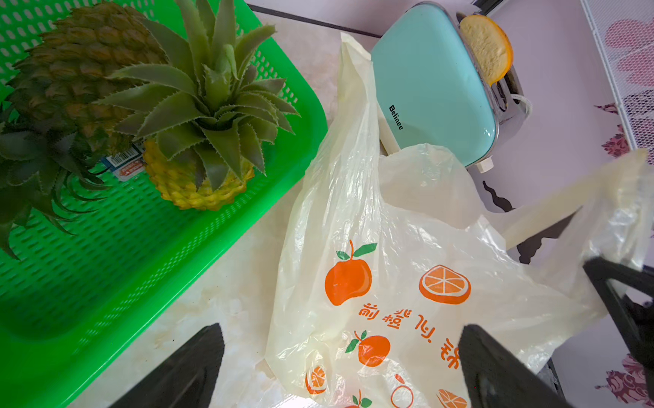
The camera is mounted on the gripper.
**camera to the spot at (250, 254) distance pls
Give it in cm. Return JSON.**
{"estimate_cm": 33.0}

**For this image, determine the depth of the spot at (54, 99). Give it in cm. Return JSON.**
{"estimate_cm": 19.6}

**Range to the spot at (312, 224), in cm? Return JSON.**
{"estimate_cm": 22.7}

**How far from the camera would you say the spot at (405, 101) is, in cm? Return JSON.**
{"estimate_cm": 41.7}

**Tell me how far into the scene the spot at (625, 32) sits, measured from the camera. Give it in cm. Return JSON.**
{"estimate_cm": 41.1}

**How far away does the spot at (258, 339) sit from the point where this was shot, in cm? Return JSON.**
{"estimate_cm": 31.2}

**How far back from the lens is the spot at (297, 400), in cm? Return JSON.**
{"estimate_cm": 31.9}

